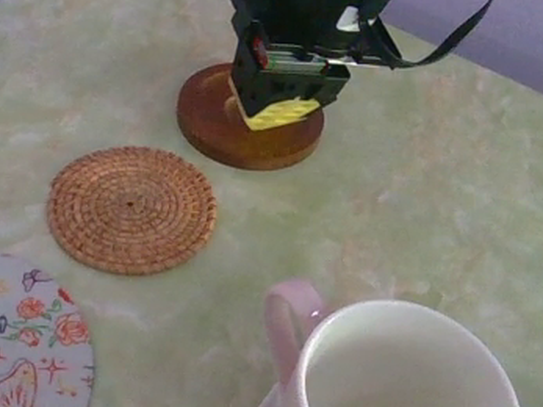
nearest pick (the spot at pixel [396, 91], the brown wooden coaster at [213, 135]) = the brown wooden coaster at [213, 135]
camera range to the pink handle at [301, 298] = 25 cm
the woven round coaster at [132, 210] distance from viewpoint = 39 cm
the spot at pixel [320, 177] camera range = 44 cm
